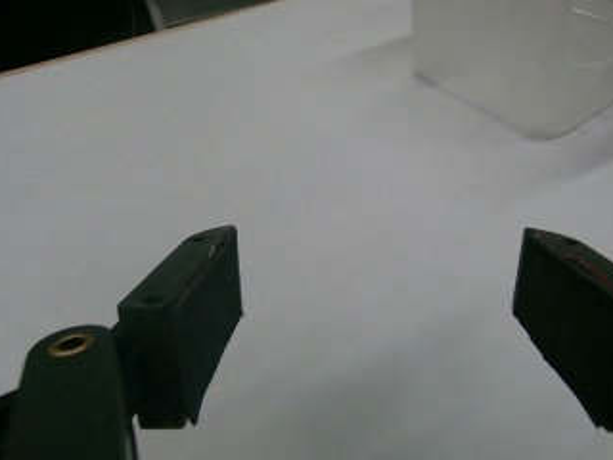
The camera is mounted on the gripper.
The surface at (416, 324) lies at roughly 7 inches from the camera.
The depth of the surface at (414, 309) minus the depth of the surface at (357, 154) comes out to -3 inches.
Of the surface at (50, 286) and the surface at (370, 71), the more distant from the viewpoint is the surface at (370, 71).
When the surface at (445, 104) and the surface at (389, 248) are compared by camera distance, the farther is the surface at (445, 104).
